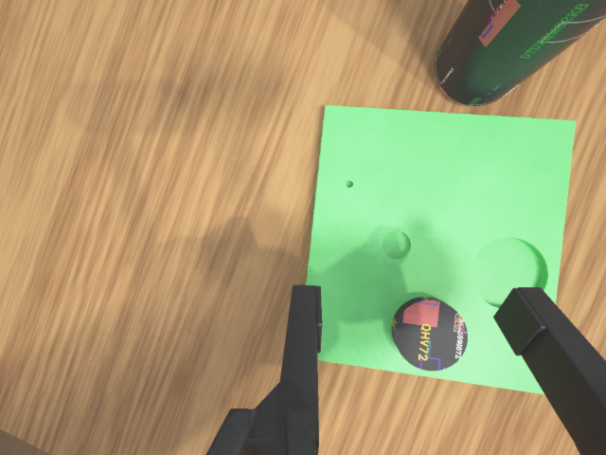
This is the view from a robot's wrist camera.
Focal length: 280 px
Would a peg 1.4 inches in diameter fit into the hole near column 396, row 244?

no

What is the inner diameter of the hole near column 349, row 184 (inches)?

0.2 inches

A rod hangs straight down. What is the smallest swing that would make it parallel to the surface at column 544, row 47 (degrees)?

0°

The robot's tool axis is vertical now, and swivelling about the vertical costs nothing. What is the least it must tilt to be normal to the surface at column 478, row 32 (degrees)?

90°

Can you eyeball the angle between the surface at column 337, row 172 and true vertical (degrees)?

90°

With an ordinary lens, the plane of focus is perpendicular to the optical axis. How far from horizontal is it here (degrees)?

6°

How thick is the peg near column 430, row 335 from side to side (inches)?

1.7 inches

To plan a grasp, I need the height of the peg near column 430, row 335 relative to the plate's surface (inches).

0.4 inches

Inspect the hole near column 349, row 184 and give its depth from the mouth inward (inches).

0.2 inches

